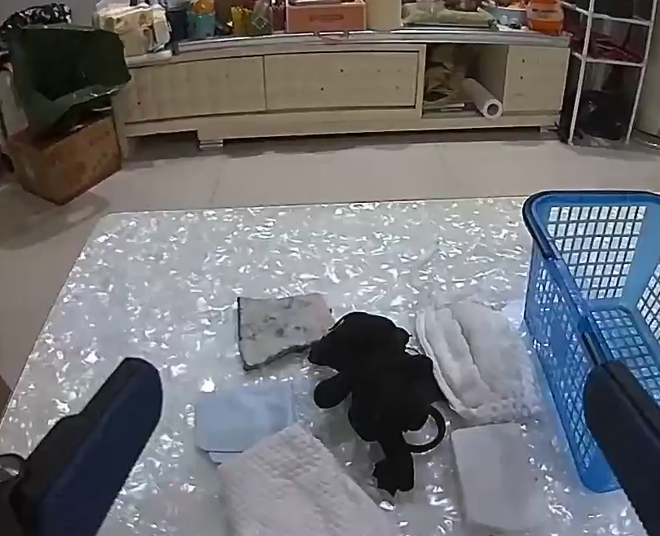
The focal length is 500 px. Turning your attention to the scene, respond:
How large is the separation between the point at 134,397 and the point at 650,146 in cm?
225.1

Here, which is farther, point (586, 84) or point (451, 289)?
point (586, 84)

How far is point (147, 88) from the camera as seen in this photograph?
159.0cm

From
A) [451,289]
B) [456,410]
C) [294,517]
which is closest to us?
[294,517]

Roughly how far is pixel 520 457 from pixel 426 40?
153.0cm

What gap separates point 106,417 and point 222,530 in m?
0.298

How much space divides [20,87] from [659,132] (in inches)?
94.46

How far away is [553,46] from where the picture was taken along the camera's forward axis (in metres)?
1.593

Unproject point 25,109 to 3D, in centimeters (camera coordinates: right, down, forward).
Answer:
(-91.2, -43.7, 122.5)

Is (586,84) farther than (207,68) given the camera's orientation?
Yes

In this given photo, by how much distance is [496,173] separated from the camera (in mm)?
1598

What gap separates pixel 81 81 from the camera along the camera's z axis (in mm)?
1324

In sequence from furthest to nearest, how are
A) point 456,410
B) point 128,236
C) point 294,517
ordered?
point 128,236, point 456,410, point 294,517

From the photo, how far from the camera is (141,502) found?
0.346 metres

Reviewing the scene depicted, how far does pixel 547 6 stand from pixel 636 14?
1.300ft

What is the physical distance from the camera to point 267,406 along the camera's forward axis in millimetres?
418

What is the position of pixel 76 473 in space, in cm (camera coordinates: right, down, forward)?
(-4.5, 3.7, 7.4)

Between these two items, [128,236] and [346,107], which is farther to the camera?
[346,107]

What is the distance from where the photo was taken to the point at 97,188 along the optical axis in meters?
1.588

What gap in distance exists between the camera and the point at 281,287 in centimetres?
54.5

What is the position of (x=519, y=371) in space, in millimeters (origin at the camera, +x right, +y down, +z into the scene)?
(166, 94, 415)

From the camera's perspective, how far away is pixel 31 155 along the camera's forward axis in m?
1.431

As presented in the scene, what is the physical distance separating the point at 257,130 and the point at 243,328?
137.7 centimetres
